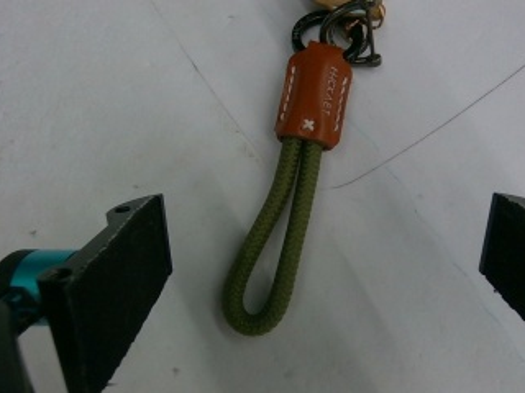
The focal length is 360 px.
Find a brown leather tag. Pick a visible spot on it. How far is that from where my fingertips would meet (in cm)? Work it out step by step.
Where the fingertips would meet: pixel (315, 216), depth ≈ 11.2 cm
Brown leather tag: pixel (319, 72), depth ≈ 12.3 cm
Forward = object depth - fingertip depth = 12.3 - 11.2 = 1.1 cm
Right of the fingertips ≈ 0.2 cm
Down from the fingertips ≈ -4.9 cm
Distance = √(forward² + right² + down²) = √(1.1² + 0.2² + (-4.9)²) = 5.0 cm
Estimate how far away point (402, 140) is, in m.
0.14
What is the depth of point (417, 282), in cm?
12.8
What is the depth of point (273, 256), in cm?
12.7
